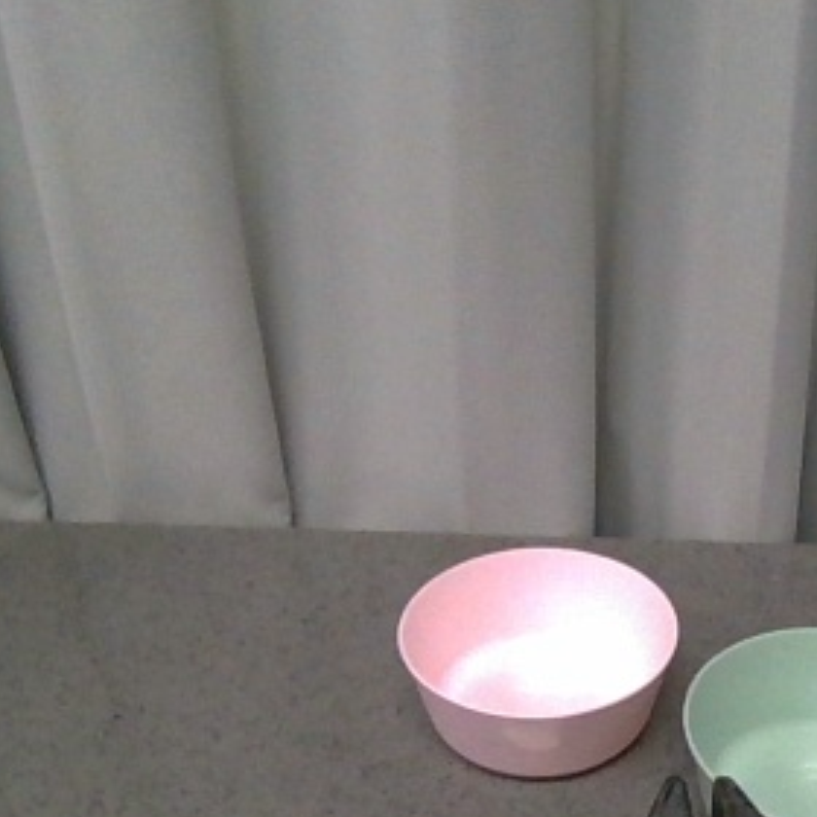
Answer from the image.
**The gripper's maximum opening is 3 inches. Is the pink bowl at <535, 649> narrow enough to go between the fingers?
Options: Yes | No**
No

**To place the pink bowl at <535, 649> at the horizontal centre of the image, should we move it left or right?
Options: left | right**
left

